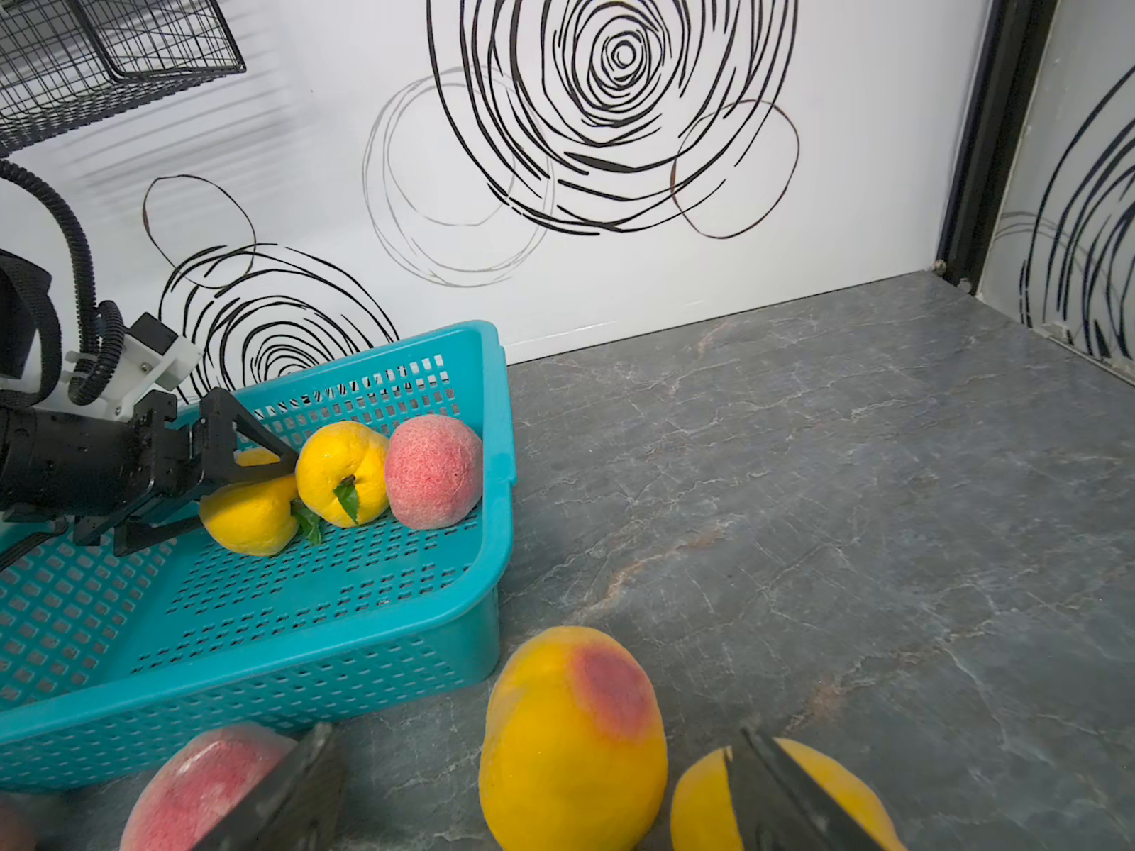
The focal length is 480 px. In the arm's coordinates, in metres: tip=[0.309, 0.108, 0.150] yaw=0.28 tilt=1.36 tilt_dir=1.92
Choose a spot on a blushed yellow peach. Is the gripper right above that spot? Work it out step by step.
Blushed yellow peach: at (570, 737)
Spot straight below the gripper: (634, 837)
Error right in the image ≈ -0.015 m
Error up in the image ≈ 0.022 m
Image right, in the arm's axes = (cos(yaw), sin(yaw)) = (cos(0.28), sin(0.28)) = (0.961, 0.276)
Image up, in the arm's axes = (-sin(yaw), cos(yaw)) = (-0.276, 0.961)
Move = error right × image right + error up × image up = -0.015 × (0.961, 0.276) + 0.022 × (-0.276, 0.961) = (-0.020, 0.017) m
Target = tip + move = (0.309, 0.108) + (-0.020, 0.017) = (0.289, 0.125) m
Length of the move = √((-0.020)² + 0.017²) = 0.026 m
Lined up (within 0.02 m)? 0.026 ≥ 0.02, so no
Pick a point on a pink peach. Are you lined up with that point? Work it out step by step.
Pink peach: at (432, 472)
Spot straight below the gripper: (634, 837)
Error right in the image ≈ -0.109 m
Error up in the image ≈ 0.189 m
Image right, in the arm's axes = (cos(yaw), sin(yaw)) = (cos(0.28), sin(0.28)) = (0.961, 0.276)
Image up, in the arm's axes = (-sin(yaw), cos(yaw)) = (-0.276, 0.961)
Move = error right × image right + error up × image up = -0.109 × (0.961, 0.276) + 0.189 × (-0.276, 0.961) = (-0.157, 0.152) m
Target = tip + move = (0.309, 0.108) + (-0.157, 0.152) = (0.152, 0.260) m
Length of the move = √((-0.157)² + 0.152²) = 0.219 m
Lined up (within 0.02 m)? 0.219 ≥ 0.02, so no
